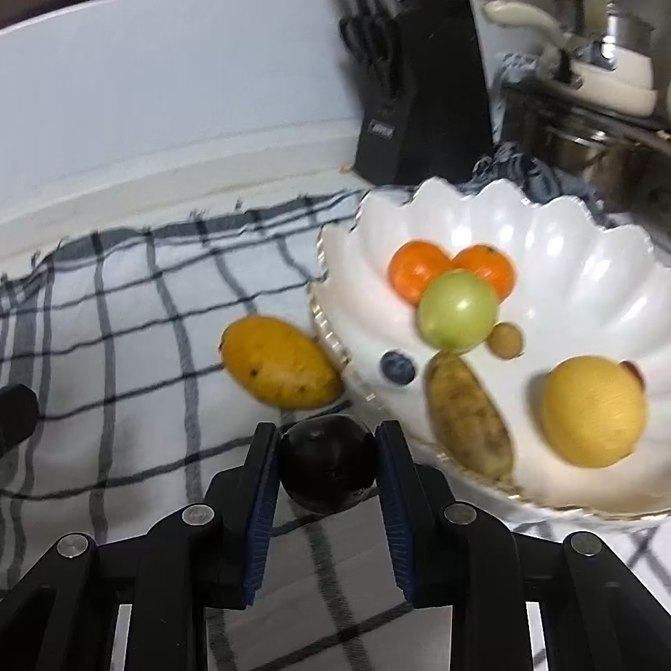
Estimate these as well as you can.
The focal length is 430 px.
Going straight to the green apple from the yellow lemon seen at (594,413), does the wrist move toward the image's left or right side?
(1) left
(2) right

1

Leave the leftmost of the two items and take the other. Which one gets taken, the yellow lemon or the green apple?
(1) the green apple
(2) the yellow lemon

2

